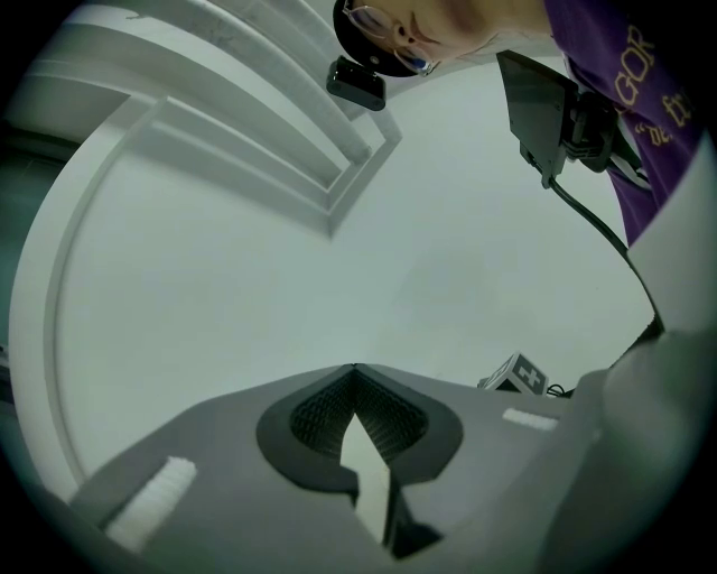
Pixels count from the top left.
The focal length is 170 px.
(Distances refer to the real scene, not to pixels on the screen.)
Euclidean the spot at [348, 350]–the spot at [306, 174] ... 934 mm
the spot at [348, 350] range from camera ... 740 mm
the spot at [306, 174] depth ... 800 mm
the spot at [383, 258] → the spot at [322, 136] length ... 681 mm
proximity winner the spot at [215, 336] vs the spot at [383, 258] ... the spot at [215, 336]
